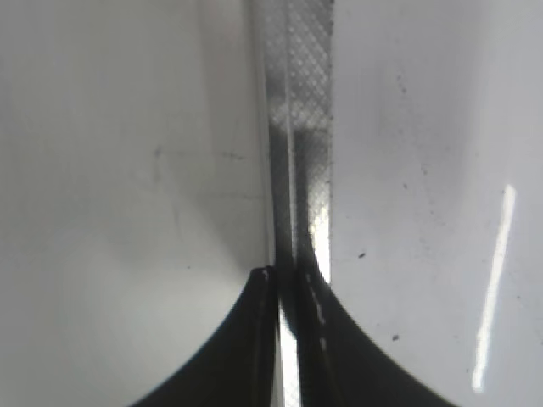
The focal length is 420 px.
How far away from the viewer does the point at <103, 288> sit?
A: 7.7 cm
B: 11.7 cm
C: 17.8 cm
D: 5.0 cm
B
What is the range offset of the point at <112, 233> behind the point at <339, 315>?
2.1 cm
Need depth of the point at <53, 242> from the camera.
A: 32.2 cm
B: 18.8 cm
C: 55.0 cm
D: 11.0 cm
D
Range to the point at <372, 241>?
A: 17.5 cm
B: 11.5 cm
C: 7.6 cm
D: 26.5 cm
B
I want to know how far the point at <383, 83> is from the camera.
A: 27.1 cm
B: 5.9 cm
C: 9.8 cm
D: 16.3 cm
C
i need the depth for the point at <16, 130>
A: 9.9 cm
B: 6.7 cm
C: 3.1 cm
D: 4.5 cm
A
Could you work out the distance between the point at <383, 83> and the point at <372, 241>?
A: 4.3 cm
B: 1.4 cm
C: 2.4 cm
A
